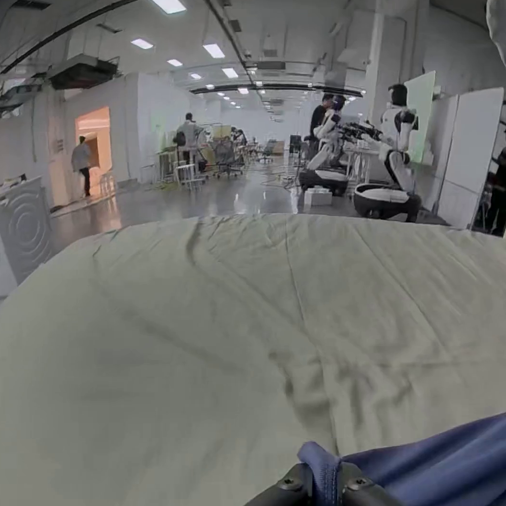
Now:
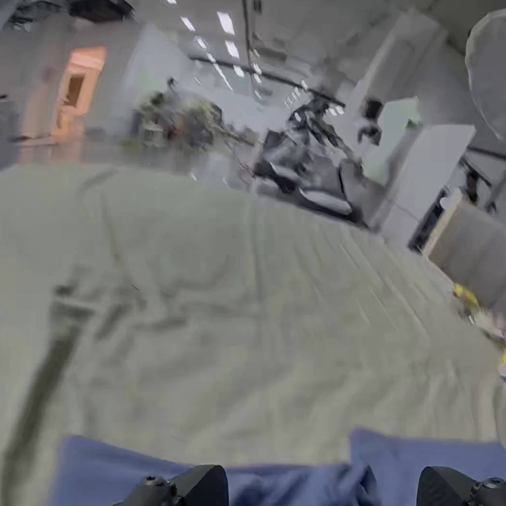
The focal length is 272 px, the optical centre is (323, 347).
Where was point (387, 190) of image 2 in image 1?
[434, 169]
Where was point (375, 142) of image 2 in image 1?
[415, 127]
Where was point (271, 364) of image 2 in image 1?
[486, 405]
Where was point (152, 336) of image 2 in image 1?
[400, 410]
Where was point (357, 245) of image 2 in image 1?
[462, 251]
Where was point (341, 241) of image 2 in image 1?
[448, 250]
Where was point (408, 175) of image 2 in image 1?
[452, 150]
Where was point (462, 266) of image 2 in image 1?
out of view
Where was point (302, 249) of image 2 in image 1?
[430, 273]
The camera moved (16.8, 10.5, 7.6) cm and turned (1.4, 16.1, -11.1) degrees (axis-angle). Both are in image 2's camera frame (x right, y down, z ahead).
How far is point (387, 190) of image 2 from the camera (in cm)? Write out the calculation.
In image 1: (434, 169)
Lens distortion: too large to triangulate
Estimated depth ≈ 331.1 cm
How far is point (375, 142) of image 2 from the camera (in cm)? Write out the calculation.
In image 1: (415, 127)
Lens distortion: too large to triangulate
Estimated depth ≈ 235.3 cm
